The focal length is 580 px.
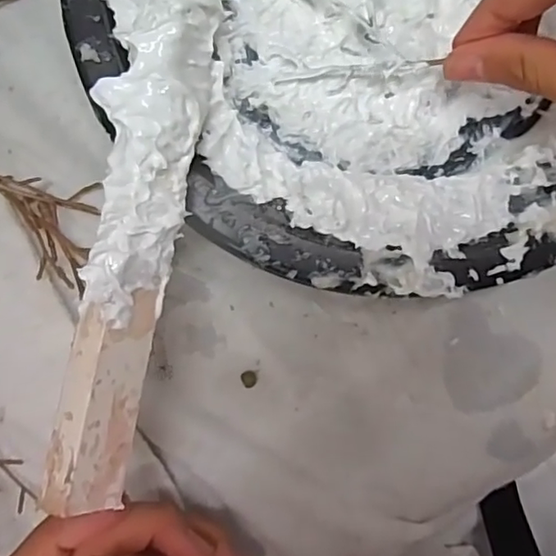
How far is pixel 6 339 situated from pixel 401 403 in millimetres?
181

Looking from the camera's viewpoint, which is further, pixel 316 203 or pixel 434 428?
pixel 434 428

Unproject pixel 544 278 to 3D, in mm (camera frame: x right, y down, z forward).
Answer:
(121, -2, 272)

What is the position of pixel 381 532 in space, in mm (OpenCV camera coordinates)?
(44, 107, 277)

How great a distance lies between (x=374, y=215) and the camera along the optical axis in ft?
0.73

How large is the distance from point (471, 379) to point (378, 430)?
0.157 feet

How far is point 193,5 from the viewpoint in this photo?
19.7 centimetres

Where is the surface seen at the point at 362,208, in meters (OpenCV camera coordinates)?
(0.032, -0.028, 0.221)

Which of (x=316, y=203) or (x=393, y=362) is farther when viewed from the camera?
(x=393, y=362)

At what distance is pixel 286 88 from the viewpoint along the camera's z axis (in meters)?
0.23

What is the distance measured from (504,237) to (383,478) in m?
0.12

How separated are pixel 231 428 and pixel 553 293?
0.519 ft

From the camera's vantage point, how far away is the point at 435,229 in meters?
0.23

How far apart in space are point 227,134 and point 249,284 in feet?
0.24

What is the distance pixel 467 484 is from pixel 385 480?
0.121 feet

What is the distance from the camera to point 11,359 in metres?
0.27

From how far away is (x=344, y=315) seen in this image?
270 millimetres

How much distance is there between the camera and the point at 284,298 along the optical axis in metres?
0.27

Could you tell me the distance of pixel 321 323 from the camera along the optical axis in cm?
26.9

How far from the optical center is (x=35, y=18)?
0.25m
